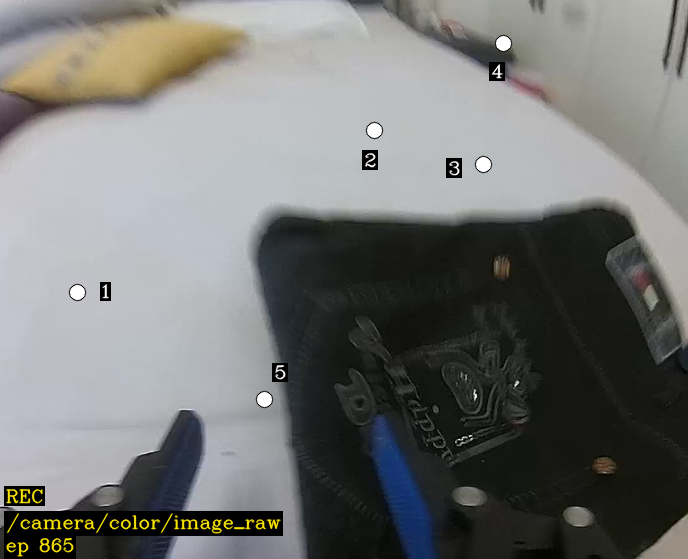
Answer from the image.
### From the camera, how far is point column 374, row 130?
0.443 m

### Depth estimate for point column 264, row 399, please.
0.176 m

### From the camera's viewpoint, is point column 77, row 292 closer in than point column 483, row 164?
Yep

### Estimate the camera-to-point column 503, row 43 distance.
1.690 m

